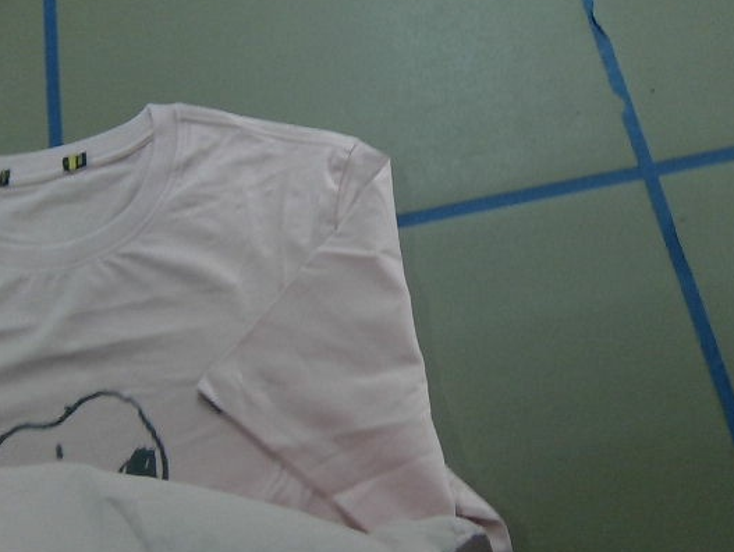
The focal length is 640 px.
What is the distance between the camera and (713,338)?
0.390 metres

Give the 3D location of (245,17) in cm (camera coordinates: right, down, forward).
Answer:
(-9.2, -19.6, 48.9)

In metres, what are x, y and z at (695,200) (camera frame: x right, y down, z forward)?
(0.215, -0.050, 0.418)

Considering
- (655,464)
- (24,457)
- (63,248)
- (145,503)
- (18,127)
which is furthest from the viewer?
(18,127)

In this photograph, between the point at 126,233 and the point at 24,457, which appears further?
the point at 126,233

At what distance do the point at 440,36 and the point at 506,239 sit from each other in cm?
16.4

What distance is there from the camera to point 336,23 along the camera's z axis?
18.99 inches

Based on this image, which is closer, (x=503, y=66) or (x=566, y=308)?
(x=566, y=308)

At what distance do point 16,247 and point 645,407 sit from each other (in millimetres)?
419

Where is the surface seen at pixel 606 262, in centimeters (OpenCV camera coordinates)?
(15.3, -0.8, 40.9)

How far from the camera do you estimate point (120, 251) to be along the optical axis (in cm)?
43.4

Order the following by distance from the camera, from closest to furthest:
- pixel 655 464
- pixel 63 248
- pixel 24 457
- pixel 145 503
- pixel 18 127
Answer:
pixel 145 503 < pixel 655 464 < pixel 24 457 < pixel 63 248 < pixel 18 127

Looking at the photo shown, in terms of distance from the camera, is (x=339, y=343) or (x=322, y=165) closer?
(x=339, y=343)

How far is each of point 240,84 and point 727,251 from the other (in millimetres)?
351

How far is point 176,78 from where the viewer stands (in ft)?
1.563

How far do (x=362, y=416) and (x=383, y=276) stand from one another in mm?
90

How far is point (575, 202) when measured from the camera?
0.424 metres

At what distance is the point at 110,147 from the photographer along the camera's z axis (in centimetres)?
46.0

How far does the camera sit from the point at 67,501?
282mm

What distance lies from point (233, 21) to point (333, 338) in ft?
0.848

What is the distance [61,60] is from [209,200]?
6.71 inches

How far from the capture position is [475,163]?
17.24 inches

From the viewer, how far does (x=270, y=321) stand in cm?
41.2
